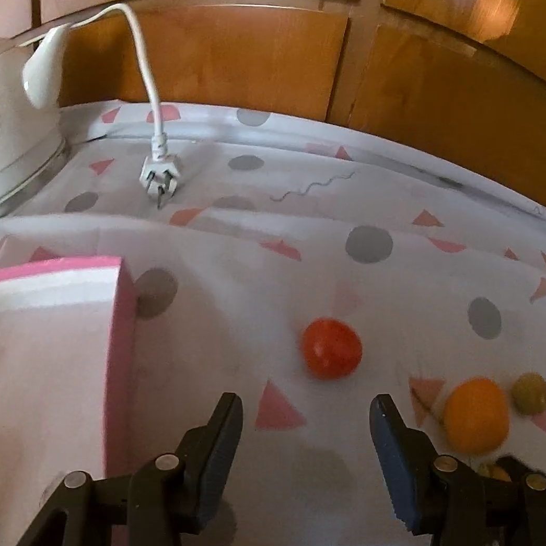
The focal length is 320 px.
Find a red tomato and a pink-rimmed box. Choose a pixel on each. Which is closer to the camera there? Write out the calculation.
Red tomato: at (332, 349), depth ≈ 14.5 cm
Pink-rimmed box: at (120, 344), depth ≈ 12.3 cm
Comparison: 12.3 < 14.5
Closer to the camera: pink-rimmed box
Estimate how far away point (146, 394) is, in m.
0.132
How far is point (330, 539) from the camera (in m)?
0.112
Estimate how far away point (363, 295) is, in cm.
19.0
